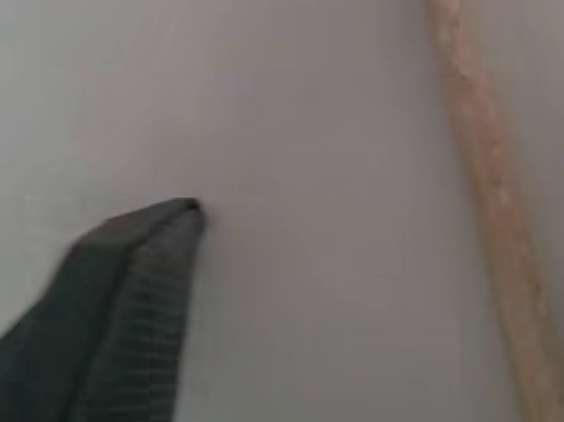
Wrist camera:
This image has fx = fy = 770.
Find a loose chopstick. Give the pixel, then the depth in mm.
(x=481, y=165), 104 mm
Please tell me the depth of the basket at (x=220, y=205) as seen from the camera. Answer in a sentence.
The camera can't see the basket from here.
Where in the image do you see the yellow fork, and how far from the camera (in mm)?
No yellow fork in view, so I can't say.
